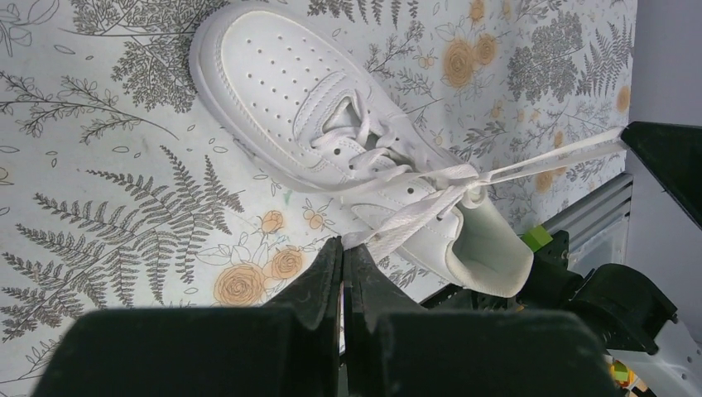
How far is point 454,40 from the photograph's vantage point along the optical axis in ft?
1.126

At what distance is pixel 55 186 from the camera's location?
0.207m

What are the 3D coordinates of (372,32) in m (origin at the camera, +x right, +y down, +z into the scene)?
(0.017, -0.141, 0.295)

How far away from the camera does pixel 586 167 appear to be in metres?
0.528

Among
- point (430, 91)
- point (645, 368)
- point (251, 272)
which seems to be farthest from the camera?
point (645, 368)

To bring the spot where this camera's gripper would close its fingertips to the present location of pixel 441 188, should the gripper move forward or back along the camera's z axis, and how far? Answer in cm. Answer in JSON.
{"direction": "forward", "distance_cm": 7.1}

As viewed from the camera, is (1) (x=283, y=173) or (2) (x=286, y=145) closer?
(2) (x=286, y=145)

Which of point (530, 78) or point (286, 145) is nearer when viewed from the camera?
point (286, 145)

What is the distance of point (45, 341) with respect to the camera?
0.220 meters

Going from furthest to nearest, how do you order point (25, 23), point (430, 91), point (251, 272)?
point (430, 91), point (251, 272), point (25, 23)

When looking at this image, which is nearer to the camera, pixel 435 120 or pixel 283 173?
pixel 283 173

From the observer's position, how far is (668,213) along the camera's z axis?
1.966ft

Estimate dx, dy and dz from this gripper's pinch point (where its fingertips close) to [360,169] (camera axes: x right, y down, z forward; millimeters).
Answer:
(7, -39, 78)

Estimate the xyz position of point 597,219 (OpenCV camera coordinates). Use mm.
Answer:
(401, 28, 578)

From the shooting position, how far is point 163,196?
23.9 cm

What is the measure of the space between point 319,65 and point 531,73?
0.309 m

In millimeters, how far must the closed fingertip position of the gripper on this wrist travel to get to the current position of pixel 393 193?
87

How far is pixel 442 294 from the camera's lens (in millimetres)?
414

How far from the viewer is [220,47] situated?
197 mm

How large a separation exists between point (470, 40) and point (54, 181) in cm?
36.1

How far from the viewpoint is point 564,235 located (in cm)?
51.6

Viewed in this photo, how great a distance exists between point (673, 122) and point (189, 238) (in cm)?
69.5

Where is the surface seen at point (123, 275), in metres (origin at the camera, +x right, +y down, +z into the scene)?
(-0.153, 0.049, 0.236)

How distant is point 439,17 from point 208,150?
0.241 metres

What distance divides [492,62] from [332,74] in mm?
236

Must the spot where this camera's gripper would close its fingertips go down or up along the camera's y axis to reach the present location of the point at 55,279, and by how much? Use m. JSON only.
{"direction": "down", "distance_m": 0.029}

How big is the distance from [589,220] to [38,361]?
2.203 feet
